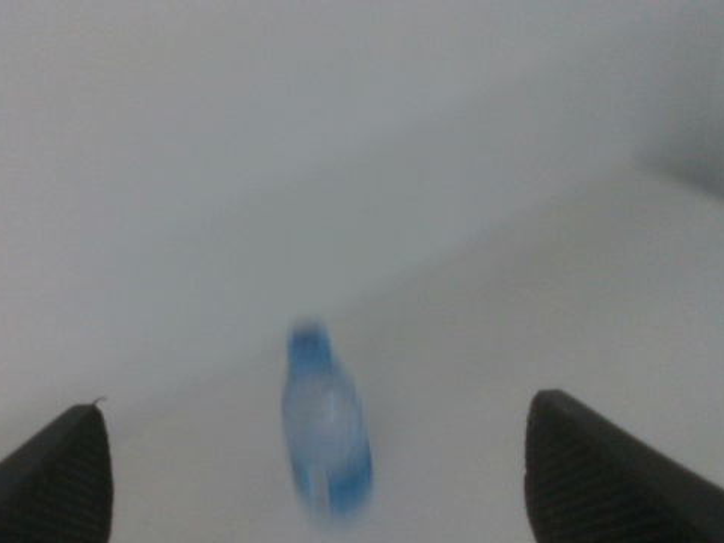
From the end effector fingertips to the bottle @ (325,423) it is 15 in.
